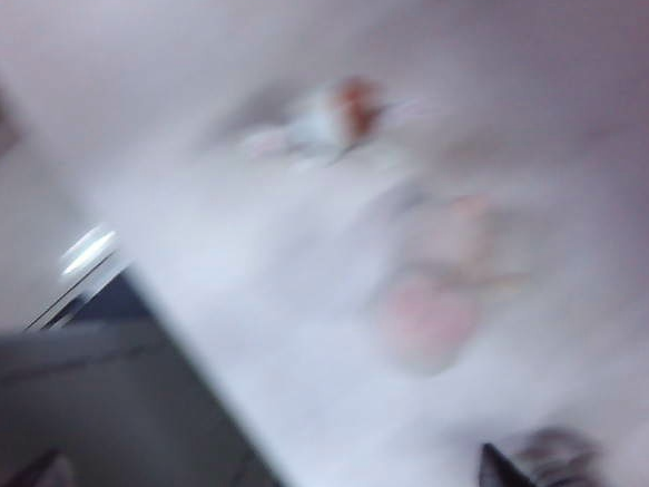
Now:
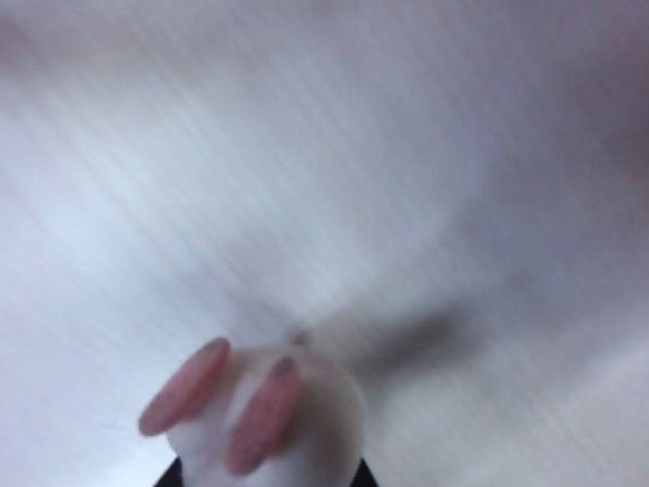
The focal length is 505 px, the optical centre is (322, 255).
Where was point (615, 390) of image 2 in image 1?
out of view
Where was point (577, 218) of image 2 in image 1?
out of view
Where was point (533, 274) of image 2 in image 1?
out of view
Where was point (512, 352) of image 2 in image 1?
out of view
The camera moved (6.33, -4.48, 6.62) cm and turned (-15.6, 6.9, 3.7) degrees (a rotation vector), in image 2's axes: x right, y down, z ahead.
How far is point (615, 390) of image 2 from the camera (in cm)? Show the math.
Same point in image 1: out of view, so can't triangulate
Estimated depth ≈ 11.4 cm
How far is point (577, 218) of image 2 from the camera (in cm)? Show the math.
Same point in image 1: out of view, so can't triangulate
Estimated depth ≈ 10.3 cm
